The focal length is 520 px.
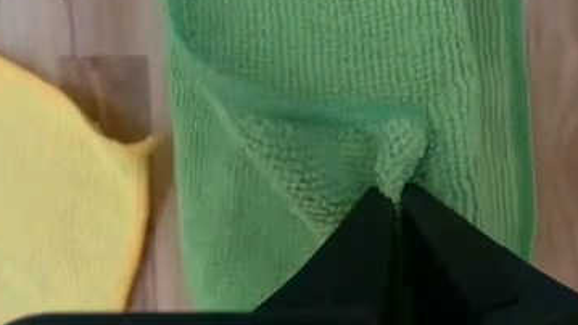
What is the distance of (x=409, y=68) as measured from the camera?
0.13 m

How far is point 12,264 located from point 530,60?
213 mm

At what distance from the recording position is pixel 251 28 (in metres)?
0.15

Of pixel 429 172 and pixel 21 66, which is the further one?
pixel 21 66

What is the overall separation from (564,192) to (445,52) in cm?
6.4

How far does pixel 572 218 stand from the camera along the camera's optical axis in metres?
0.15

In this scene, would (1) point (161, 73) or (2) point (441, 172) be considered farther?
(1) point (161, 73)

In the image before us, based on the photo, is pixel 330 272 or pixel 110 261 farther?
pixel 110 261

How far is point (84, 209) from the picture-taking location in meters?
0.21

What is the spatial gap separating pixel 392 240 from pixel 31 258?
0.19 meters

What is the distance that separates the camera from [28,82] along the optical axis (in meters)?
0.21

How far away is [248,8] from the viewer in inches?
5.85

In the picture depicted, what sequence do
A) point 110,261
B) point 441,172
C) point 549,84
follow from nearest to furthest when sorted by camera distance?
point 441,172
point 549,84
point 110,261

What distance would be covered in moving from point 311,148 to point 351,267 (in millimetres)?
63

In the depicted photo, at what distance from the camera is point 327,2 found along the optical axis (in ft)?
0.46

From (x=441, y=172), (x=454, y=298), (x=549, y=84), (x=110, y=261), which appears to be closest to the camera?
(x=454, y=298)

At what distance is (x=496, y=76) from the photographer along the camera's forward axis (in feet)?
0.48

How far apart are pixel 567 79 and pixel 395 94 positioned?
60mm

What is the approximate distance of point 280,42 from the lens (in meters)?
0.14

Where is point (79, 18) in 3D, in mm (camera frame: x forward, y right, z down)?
(201, -78, -55)

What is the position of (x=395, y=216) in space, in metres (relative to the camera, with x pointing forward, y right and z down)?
(0.089, 0.018, 0.009)

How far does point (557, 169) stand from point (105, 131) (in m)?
0.16

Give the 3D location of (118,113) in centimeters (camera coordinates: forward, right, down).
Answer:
(20.2, -6.3, -1.9)
